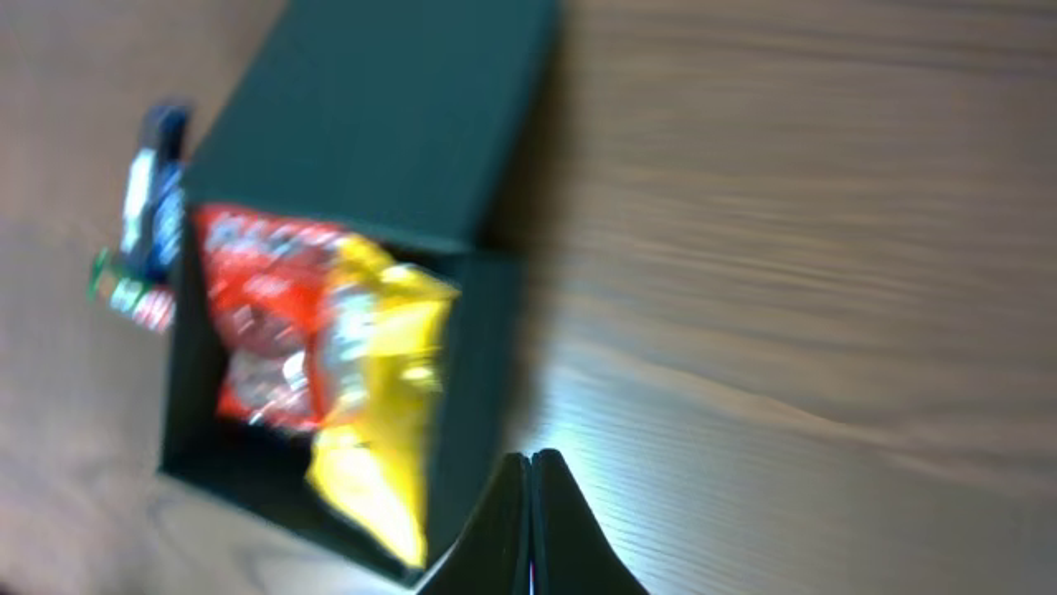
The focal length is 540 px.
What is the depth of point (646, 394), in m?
0.31
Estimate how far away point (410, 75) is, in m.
0.31
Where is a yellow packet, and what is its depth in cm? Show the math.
Position in the image: (387, 299)
Opposite edges: (361, 526), (393, 262)
Apparent span = sqrt((393 - 361)^2 + (526 - 262)^2) = 266 px
Physical span ≈ 15.1 cm
Distance = focal length * physical span / apparent span = 540 * 15.1 / 266 = 30.7 cm
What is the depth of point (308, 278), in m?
0.32
